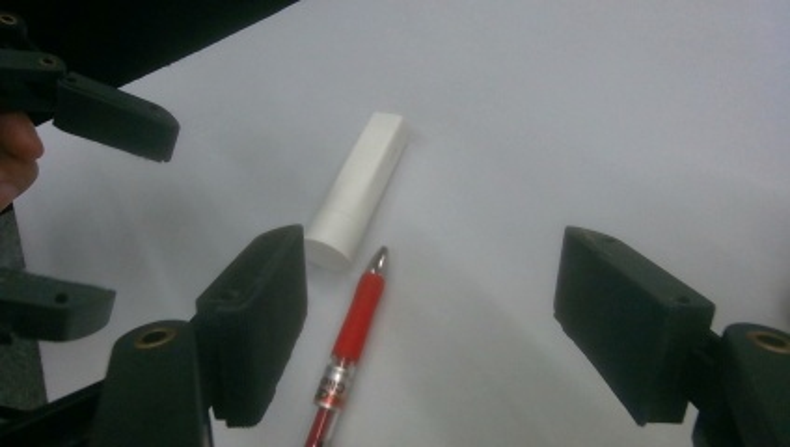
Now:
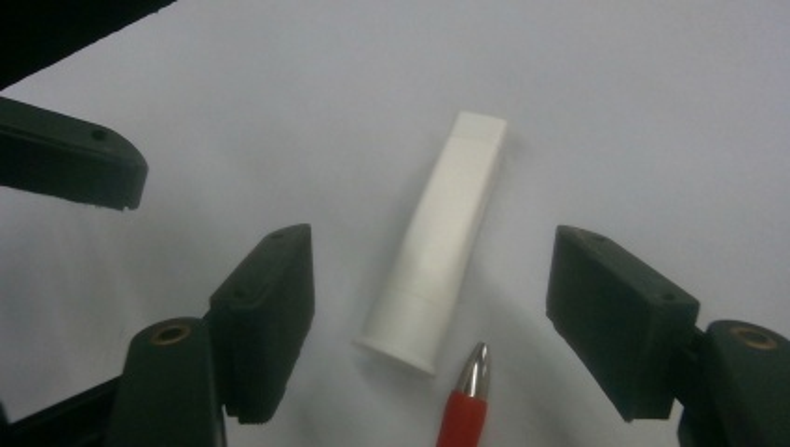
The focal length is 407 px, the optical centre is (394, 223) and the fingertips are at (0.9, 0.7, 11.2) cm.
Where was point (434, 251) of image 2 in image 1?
[351, 186]
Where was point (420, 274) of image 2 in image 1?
[341, 199]
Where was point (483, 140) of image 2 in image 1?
[386, 128]
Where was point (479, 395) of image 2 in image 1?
[379, 273]
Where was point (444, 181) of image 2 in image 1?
[360, 150]
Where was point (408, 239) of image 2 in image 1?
[336, 182]
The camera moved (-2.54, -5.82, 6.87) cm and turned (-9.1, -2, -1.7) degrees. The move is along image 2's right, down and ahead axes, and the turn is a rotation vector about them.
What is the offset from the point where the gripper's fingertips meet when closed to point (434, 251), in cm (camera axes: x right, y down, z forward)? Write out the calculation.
Match in image 1: (351, 186)
Lens distortion: small
Corrected for the turn = (351, 186) rotated by (9.1, 2, 1.7) degrees = (366, 118)
Parallax in y = 118 - 251 = -133 px
Pixels from centre = 118 - 223 = -105 px
Depth = (focal length * move down - pixels from centre * move ahead) / parallax = (407 * (-5.82) - (-105) * 6.87) / (-133) = (-2368.74 - (-721.35)) / (-133) = -1647.39 / (-133) = 12.4 cm
Right of the camera = (x - centre x) * depth / focal length = (434 - 394) * 12.4 / 407 = 1.2 cm
Down from the camera = (y - centre y) * depth / focal length = (251 - 223) * 12.4 / 407 = 0.9 cm
Offset = (right, down, depth) - fingertips = (1.2, 0.9, 12.4) - (0.9, 0.7, 11.2) = (0.3, 0.2, 1.2) cm
Between the fingers? maybe
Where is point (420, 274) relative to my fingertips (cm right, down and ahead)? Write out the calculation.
Match in image 1: (341, 199)
Lens distortion: small
Corrected for the turn = (341, 199) rotated by (9.1, 2, 1.7) degrees = (356, 132)
Parallax in y = 132 - 274 = -142 px
Pixels from centre = 132 - 223 = -91 px
Depth = (focal length * move down - pixels from centre * move ahead) / parallax = (407 * (-5.82) - (-91) * 6.87) / (-142) = (-2368.74 - (-625.17)) / (-142) = -1743.57 / (-142) = 12.3 cm
Right of the camera = (x - centre x) * depth / focal length = (420 - 394) * 12.3 / 407 = 0.8 cm
Down from the camera = (y - centre y) * depth / focal length = (274 - 223) * 12.3 / 407 = 1.5 cm
Offset = (right, down, depth) - fingertips = (0.8, 1.5, 12.3) - (0.9, 0.7, 11.2) = (-0.1, 0.8, 1.1) cm
Between the fingers? maybe
